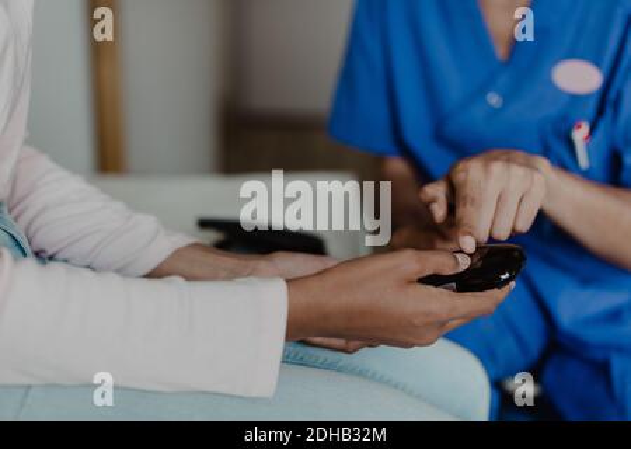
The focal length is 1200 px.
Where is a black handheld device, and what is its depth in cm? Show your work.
Position in the image: (484, 270)
Opposite edges: (424, 284), (525, 256)
Apparent size = √((525 - 424)² + (284 - 256)²) = 105 px
Physical size ≈ 9.0 cm
Depth = focal length · physical size / apparent size = 1200 · 9.0 / 105 = 102.9 cm
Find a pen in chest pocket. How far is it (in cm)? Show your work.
Position in the image: (582, 143)
Opposite edges: (581, 121), (582, 170)
Apparent size = √((582 - 581)² + (170 - 121)²) = 49 px
Physical size ≈ 5.3 cm
Depth = focal length · physical size / apparent size = 1200 · 5.3 / 49 = 129.8 cm
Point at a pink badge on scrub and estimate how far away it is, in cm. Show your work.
Position in the image: (577, 76)
Opposite edges: (553, 72), (602, 82)
Apparent size = √((602 - 553)² + (82 - 72)²) = 50 px
Physical size ≈ 5.5 cm
Depth = focal length · physical size / apparent size = 1200 · 5.5 / 50 = 132.0 cm
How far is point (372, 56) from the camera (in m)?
1.460
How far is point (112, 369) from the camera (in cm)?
94.0
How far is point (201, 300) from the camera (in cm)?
95.3
